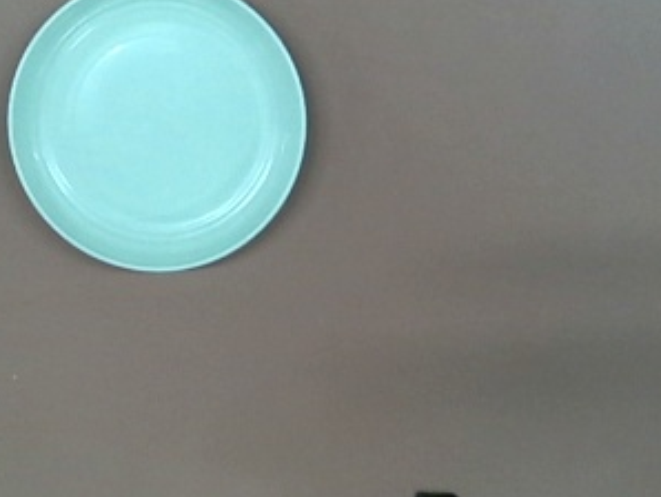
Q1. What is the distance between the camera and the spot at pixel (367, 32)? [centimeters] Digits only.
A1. 58.3

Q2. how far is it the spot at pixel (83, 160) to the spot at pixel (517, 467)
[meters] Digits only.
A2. 0.390

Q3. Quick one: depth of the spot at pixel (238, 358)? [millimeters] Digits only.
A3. 626

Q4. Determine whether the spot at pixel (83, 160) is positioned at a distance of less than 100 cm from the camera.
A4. yes

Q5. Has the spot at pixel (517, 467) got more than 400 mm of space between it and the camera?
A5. yes

